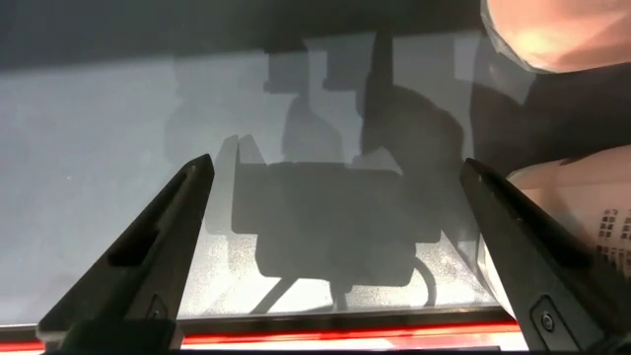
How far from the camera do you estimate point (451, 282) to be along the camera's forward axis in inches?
5.89

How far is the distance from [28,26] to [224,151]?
11.9 centimetres

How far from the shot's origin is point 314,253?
0.502 ft

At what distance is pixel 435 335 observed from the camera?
0.480 feet

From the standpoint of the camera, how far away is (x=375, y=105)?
155 mm

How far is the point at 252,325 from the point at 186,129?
10.0 cm

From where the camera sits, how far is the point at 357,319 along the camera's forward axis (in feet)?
0.498

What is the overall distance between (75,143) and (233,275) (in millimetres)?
102

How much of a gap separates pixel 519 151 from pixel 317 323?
0.125 metres

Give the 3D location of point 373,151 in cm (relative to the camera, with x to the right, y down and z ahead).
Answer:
(2.8, -1.4, 15.4)

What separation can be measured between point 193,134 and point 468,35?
0.463 feet

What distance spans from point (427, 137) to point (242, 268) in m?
0.108

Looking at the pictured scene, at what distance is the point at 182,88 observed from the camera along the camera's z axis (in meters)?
0.159

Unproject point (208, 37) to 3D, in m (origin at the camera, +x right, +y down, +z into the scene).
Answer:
(-0.053, -0.070, 0.159)

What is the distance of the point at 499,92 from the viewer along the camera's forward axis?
6.06 inches

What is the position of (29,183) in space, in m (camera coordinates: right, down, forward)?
(-0.141, 0.002, 0.159)

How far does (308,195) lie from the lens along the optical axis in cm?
15.5

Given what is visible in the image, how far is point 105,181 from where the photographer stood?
0.157m
